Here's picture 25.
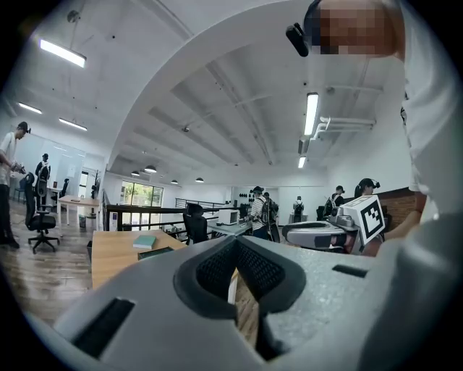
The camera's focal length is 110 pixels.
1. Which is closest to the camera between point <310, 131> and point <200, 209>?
point <200, 209>
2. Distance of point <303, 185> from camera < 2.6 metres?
Nope.
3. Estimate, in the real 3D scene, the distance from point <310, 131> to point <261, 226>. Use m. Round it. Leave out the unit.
2.4
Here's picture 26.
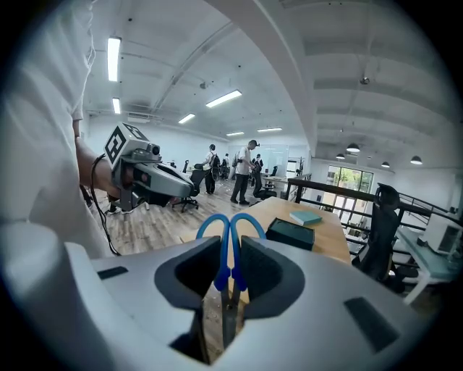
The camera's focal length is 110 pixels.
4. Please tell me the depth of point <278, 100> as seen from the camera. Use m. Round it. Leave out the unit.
3.2
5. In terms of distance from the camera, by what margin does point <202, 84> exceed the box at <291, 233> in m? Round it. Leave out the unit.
1.3
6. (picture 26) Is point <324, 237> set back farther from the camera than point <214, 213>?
Nope.
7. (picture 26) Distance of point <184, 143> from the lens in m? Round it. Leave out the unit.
5.2
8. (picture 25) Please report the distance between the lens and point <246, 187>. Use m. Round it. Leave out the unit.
6.2
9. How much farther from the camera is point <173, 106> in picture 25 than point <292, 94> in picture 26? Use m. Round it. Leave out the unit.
1.4
